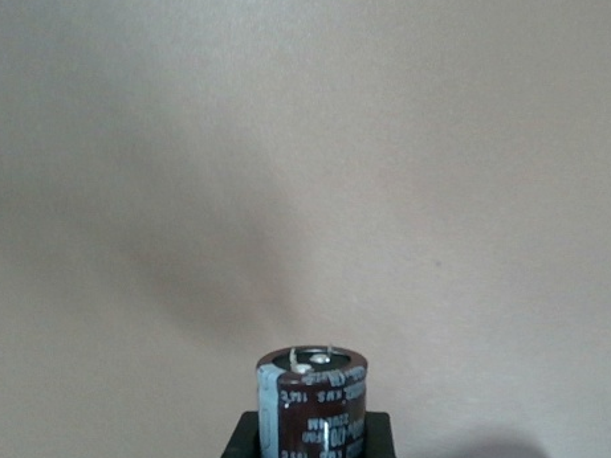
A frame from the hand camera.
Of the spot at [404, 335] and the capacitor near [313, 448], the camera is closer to the capacitor near [313, 448].
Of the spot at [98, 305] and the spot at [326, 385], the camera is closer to the spot at [326, 385].
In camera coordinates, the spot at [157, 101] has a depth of 20.8 cm.
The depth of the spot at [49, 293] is 21.2 cm.
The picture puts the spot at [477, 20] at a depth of 21.2 cm.
